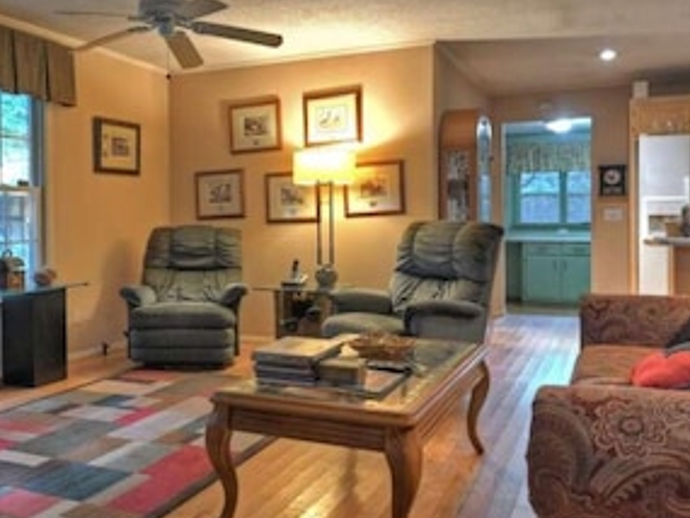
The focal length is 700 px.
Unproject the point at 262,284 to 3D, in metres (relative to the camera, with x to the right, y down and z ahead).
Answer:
(-0.71, 0.20, 5.94)

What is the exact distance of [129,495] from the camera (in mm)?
2713

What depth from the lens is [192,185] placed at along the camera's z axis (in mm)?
6092

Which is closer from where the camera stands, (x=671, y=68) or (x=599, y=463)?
(x=599, y=463)

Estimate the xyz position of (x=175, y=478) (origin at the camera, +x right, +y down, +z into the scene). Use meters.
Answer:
(-0.70, 0.89, 2.89)

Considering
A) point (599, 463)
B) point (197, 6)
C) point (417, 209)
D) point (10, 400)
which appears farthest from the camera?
point (417, 209)

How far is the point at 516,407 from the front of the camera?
4061mm

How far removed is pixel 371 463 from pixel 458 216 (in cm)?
296

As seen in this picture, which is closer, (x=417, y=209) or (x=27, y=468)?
(x=27, y=468)

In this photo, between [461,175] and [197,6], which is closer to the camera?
[197,6]

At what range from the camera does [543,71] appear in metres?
6.61

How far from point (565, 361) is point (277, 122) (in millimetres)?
2895

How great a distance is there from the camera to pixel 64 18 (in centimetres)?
445

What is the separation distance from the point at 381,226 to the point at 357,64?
1.30 metres

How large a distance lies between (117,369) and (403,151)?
8.71ft

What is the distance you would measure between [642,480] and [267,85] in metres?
4.80

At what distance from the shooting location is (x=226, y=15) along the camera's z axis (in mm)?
4465

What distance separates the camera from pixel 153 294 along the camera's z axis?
498cm

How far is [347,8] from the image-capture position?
171 inches

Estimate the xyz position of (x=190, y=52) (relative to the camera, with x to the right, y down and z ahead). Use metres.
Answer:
(-0.87, -1.16, 3.80)

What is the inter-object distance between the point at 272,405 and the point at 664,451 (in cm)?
120

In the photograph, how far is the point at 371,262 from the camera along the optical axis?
5.64 m

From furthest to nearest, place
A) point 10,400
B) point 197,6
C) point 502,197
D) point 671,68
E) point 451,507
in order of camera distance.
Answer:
1. point 502,197
2. point 671,68
3. point 10,400
4. point 197,6
5. point 451,507
